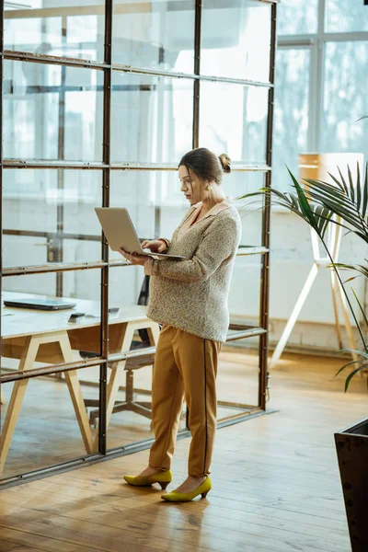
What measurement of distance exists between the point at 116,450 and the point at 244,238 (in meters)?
1.46

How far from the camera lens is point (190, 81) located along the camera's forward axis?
604 centimetres

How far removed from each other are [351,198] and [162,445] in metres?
1.39

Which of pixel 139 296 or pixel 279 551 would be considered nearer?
pixel 279 551

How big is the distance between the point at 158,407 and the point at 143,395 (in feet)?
3.02

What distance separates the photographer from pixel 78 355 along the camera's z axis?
17.8 feet

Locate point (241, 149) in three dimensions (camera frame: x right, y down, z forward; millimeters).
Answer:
(299, -658, 6495)

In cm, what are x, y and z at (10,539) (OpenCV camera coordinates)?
(-60, 91, 431)

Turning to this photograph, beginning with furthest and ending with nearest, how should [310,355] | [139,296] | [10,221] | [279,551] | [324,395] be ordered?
[310,355] → [324,395] → [139,296] → [10,221] → [279,551]

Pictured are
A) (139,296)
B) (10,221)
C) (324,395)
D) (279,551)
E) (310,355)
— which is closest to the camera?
(279,551)

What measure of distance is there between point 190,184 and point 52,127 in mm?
772

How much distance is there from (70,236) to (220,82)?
4.53 ft

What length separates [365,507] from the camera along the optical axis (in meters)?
3.83

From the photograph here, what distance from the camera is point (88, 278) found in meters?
5.45

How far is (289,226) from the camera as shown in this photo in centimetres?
957

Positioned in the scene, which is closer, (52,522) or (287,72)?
(52,522)

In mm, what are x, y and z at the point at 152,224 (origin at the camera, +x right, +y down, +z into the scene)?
(-151, -248, 5952)

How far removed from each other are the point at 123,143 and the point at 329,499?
1.82 metres

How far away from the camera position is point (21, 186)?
5.02 m

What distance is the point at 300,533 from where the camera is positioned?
4468 millimetres

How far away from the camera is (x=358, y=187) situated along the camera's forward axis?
430 centimetres

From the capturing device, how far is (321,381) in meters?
8.15

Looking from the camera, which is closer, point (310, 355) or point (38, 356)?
point (38, 356)
